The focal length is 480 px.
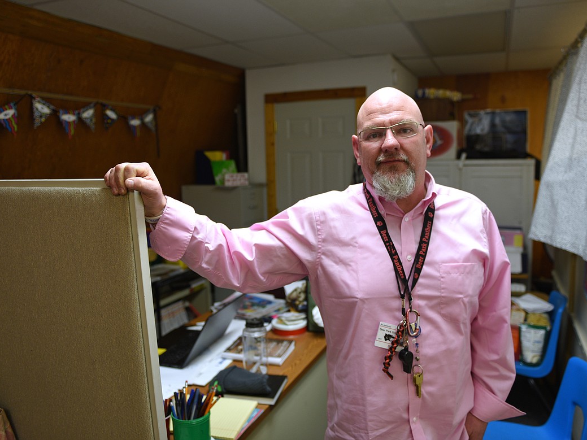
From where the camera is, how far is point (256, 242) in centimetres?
136

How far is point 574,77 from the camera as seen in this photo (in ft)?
8.52

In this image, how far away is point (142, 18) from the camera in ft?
9.73

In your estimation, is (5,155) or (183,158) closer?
(5,155)

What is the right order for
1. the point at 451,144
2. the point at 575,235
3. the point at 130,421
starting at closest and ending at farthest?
the point at 130,421 < the point at 575,235 < the point at 451,144

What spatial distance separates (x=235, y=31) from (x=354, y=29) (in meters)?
0.83

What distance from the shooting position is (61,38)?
2.93 metres

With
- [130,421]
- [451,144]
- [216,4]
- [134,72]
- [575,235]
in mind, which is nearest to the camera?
[130,421]

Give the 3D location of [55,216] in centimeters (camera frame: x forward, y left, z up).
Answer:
(112, 56, 1)

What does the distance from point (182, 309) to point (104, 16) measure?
2.36 metres

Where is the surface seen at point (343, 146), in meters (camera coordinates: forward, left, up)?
(4.46, -0.47, 0.70)

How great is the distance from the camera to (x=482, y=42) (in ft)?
12.4

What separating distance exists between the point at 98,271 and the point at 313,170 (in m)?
3.63

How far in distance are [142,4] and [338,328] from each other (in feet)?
7.36

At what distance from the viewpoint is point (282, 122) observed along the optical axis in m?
4.67

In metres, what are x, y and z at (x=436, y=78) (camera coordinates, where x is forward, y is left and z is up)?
(5.34, -1.61, 1.60)

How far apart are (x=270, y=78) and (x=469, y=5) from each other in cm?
221

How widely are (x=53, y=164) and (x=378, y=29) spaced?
94.1 inches

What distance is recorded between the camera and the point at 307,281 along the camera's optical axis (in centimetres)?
256

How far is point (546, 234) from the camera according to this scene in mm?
2749

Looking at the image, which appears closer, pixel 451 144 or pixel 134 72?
pixel 134 72

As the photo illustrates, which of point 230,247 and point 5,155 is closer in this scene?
point 230,247

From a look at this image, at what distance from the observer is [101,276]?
1084 mm
